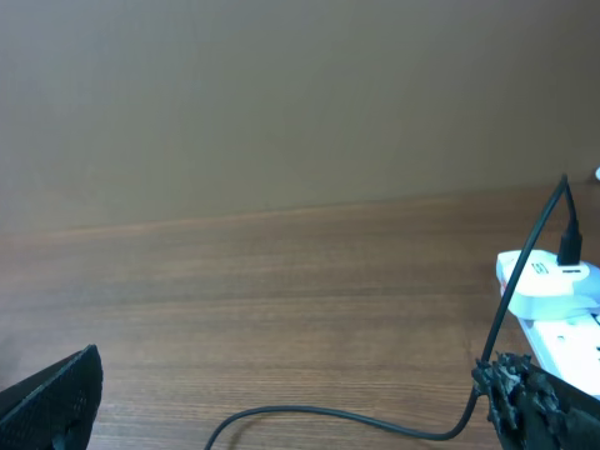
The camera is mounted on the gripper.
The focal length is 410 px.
The estimated depth of pixel 268,51 from the camera is 54.2 cm.
The estimated depth of pixel 149,195 from the camera is 66.6 cm.
The estimated depth of pixel 356,326 from the camera is 37.6 cm.
Weighing pixel 0,253 against pixel 581,149 for camera distance, the nearer is pixel 581,149.
